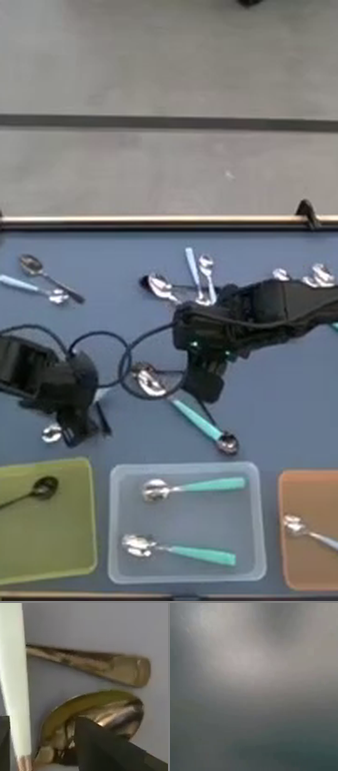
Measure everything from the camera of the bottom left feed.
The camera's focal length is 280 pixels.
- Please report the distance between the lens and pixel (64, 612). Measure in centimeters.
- It's 14.3 centimeters away.
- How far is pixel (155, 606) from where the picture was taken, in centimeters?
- Its depth is about 16.1 centimeters.
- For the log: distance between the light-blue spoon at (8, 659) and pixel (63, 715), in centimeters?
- Roughly 4.2 centimeters.
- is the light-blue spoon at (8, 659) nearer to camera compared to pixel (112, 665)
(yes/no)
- yes
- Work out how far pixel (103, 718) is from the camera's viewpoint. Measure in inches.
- That's 5.6 inches.
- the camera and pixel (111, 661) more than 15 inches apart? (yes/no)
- no
